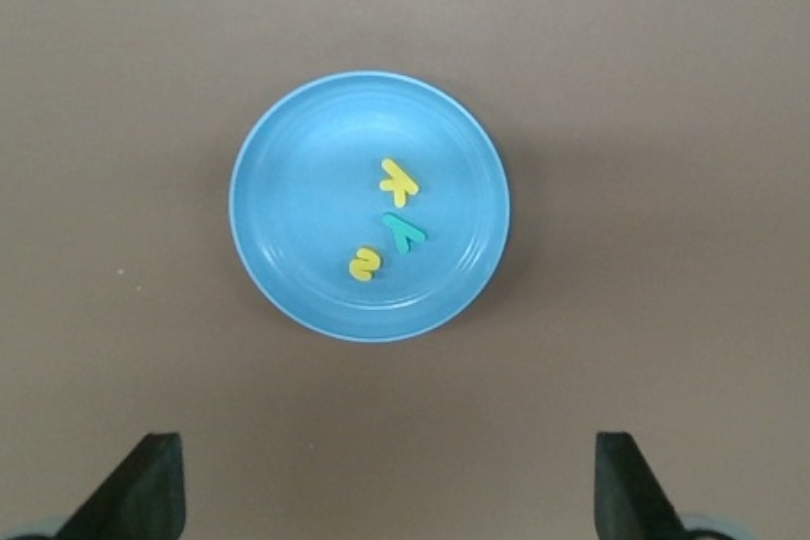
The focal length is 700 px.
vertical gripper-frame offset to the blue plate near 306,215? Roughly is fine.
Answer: Up 9 millimetres.
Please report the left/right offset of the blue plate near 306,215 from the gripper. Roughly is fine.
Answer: Left 85 millimetres.
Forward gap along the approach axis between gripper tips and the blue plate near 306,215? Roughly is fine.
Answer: 349 millimetres.
